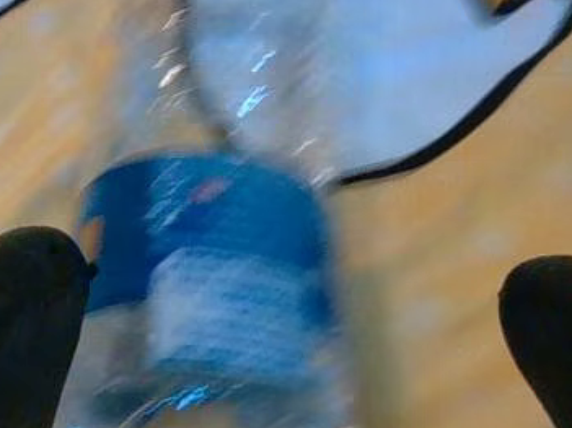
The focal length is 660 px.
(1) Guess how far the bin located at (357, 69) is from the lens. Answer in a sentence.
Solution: I'd need a view that shows the bin, and this one doesn't.
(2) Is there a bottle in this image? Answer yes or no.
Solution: yes
